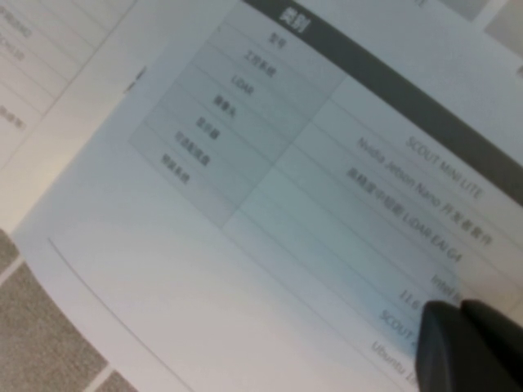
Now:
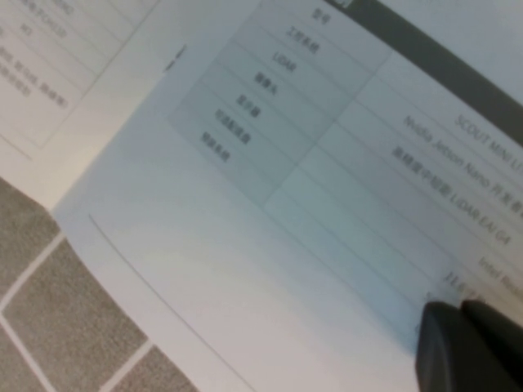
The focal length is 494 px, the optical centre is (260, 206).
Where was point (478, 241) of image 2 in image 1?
[430, 259]
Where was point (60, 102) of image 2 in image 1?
[19, 124]
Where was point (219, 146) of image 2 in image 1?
[179, 168]
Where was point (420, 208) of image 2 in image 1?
[375, 228]
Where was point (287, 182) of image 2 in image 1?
[246, 203]
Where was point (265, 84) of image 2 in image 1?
[224, 107]
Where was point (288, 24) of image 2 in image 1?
[245, 48]
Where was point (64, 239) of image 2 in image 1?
[24, 263]
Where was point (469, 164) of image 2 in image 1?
[420, 184]
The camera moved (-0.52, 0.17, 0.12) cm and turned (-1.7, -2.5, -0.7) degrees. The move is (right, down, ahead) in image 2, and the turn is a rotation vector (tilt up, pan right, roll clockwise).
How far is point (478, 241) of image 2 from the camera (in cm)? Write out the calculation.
Same point in image 1: (430, 259)
Lens distortion: small
With the camera's turn undone = (430, 259) rotated by (1.7, 2.5, 0.7) degrees = (453, 247)
Shift in x = 453 − 478 = -25 px
Pixels from centre = 453 − 260 = 193 px
Depth = (focal length × move right − pixels from centre × move ahead) ÷ shift = (494 × (-0.52) − 193 × 0.12) ÷ (-25) = (-256.88 − 23.16) ÷ (-25) = -280.04 ÷ (-25) = 11.2 cm
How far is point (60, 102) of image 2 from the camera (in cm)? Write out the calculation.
Same point in image 1: (19, 124)
Lens distortion: small
With the camera's turn undone = (19, 124) rotated by (1.7, 2.5, 0.7) degrees = (45, 108)
Shift in x = 45 − 60 = -15 px
Pixels from centre = 45 − 260 = -215 px
Depth = (focal length × move right − pixels from centre × move ahead) ÷ shift = (494 × (-0.52) − (-215) × 0.12) ÷ (-15) = (-256.88 − (-25.8)) ÷ (-15) = -231.08 ÷ (-15) = 15.4 cm
